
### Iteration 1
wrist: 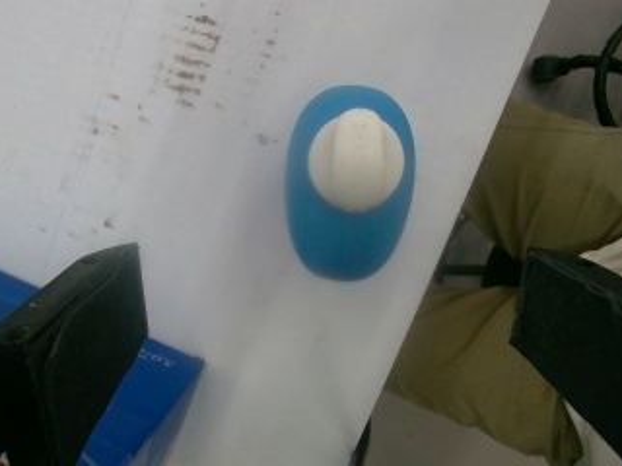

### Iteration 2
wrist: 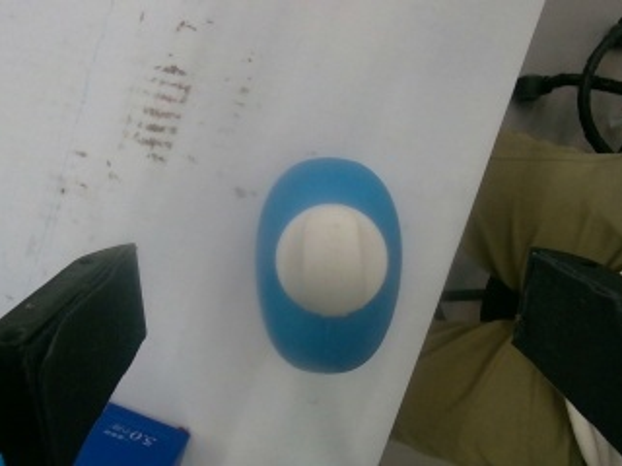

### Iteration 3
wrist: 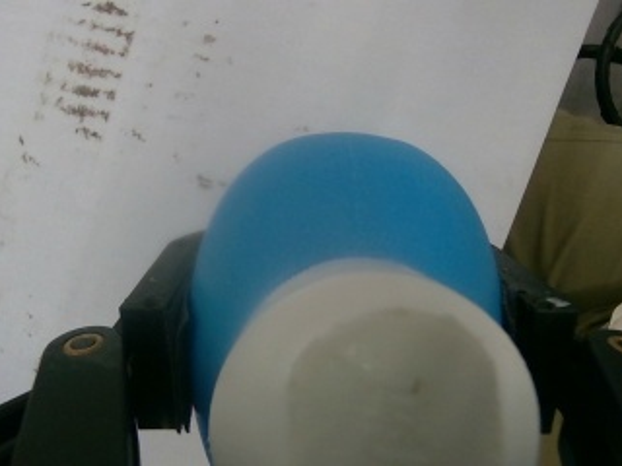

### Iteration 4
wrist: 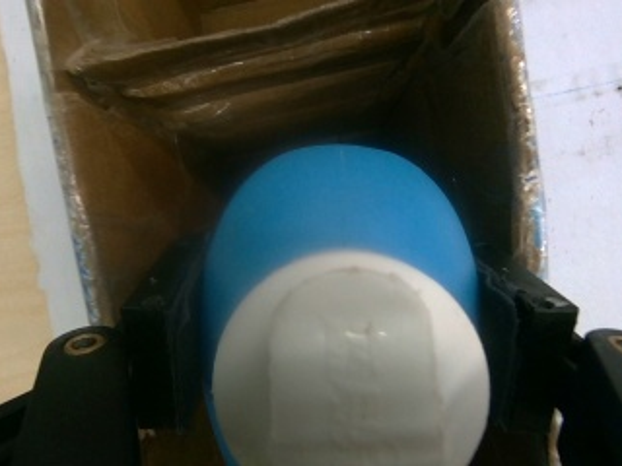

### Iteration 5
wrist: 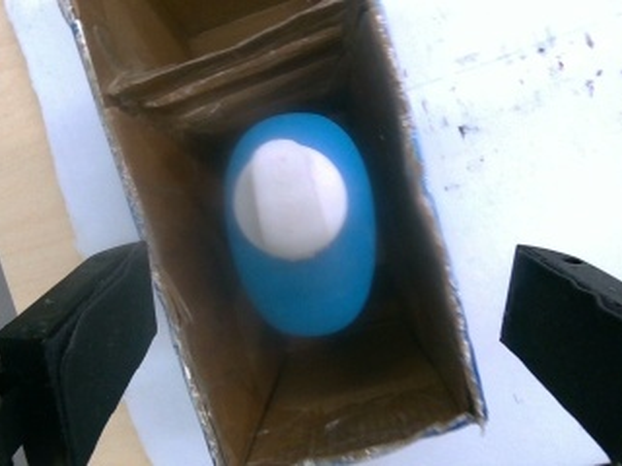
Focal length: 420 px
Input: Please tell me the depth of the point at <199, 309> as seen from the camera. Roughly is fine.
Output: That's 17 cm.
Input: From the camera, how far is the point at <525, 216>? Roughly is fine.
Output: Looks like 31 cm.
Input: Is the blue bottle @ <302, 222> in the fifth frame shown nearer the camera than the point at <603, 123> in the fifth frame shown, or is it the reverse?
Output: Pretty sure it's the blue bottle @ <302, 222> in the fifth frame shown.
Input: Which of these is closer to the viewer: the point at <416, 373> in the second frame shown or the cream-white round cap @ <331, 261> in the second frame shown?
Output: Closer: the cream-white round cap @ <331, 261> in the second frame shown
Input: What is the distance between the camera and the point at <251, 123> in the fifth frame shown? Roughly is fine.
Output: 25 cm, roughly.
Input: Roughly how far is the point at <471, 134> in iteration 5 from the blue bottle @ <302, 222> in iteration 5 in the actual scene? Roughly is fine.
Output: Estimated: 23 cm.
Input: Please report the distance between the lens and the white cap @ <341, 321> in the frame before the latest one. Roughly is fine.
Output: Around 6 cm.
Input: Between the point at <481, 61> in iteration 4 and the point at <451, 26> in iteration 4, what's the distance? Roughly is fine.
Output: Somewhere around 2 cm.
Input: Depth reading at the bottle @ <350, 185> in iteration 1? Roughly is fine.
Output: Looks like 14 cm.
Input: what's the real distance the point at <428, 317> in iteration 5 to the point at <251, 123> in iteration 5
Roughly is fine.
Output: ~15 cm
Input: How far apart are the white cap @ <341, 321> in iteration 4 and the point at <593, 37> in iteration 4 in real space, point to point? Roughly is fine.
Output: The distance is about 28 cm.
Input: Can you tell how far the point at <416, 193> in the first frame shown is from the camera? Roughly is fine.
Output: Estimated at 33 cm.
